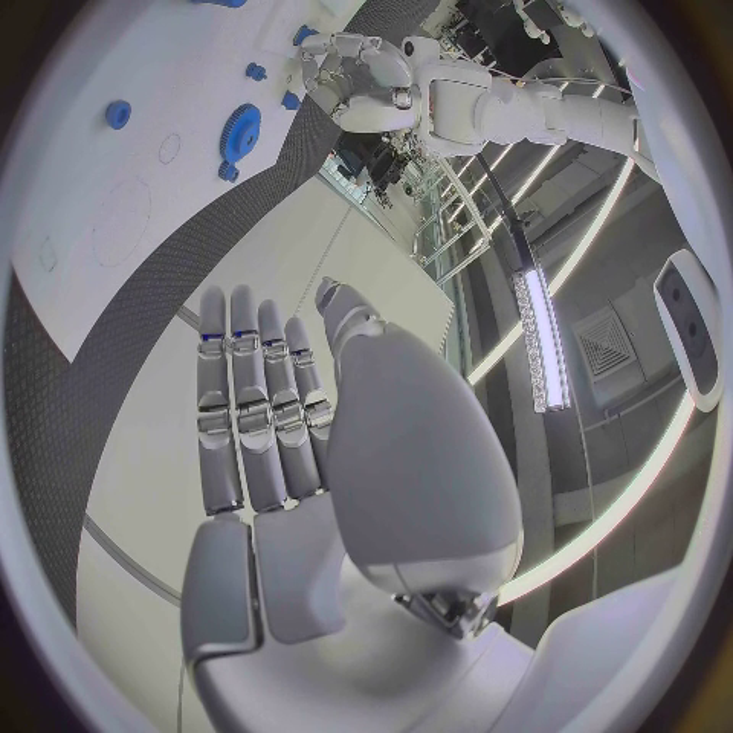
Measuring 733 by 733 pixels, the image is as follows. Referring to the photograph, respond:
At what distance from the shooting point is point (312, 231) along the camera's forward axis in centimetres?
123.6

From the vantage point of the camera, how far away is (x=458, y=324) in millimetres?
2823

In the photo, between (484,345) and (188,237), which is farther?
(484,345)

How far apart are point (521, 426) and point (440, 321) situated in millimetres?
1526

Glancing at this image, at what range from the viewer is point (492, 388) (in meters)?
2.32

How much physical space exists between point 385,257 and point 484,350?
1.99m

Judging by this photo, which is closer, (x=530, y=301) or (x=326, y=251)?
(x=530, y=301)

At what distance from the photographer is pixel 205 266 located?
0.31m

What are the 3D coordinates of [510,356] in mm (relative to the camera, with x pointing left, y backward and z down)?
(-1890, -2182, -109)

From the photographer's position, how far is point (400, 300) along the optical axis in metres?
1.38

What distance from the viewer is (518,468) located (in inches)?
70.44

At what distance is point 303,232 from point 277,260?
0.727ft

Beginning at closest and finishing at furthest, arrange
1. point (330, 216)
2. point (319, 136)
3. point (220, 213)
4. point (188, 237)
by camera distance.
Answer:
point (188, 237) < point (220, 213) < point (319, 136) < point (330, 216)

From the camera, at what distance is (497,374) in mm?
2310

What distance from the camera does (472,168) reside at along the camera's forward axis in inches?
133.45

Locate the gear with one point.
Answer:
[238, 136]

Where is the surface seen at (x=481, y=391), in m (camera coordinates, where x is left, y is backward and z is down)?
(-1.601, -2.430, 0.254)

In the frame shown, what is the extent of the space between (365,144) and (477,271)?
2392mm
